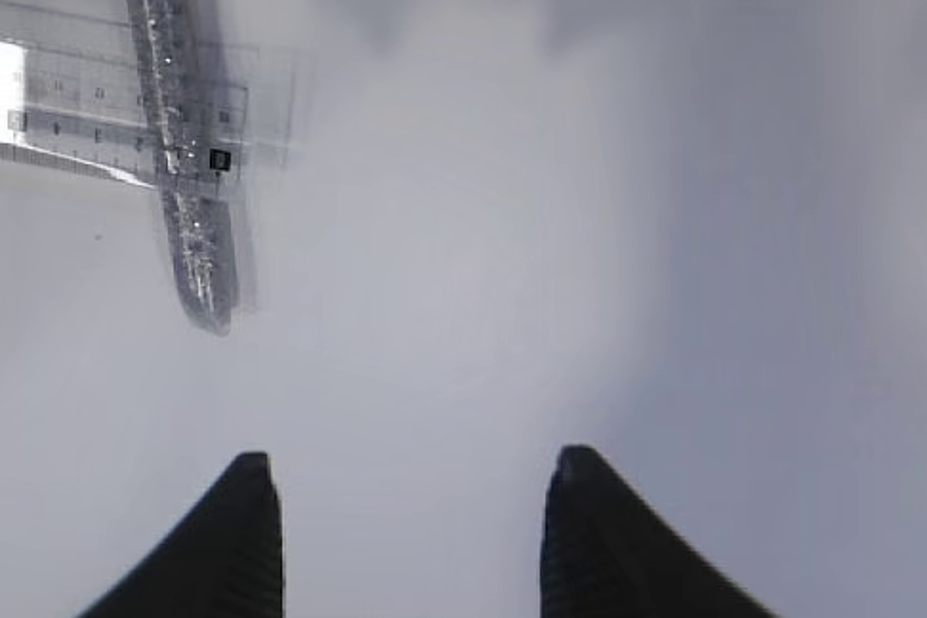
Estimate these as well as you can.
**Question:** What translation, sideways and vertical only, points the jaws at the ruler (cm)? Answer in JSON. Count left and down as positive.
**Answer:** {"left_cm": 9.6, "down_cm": -2.1}

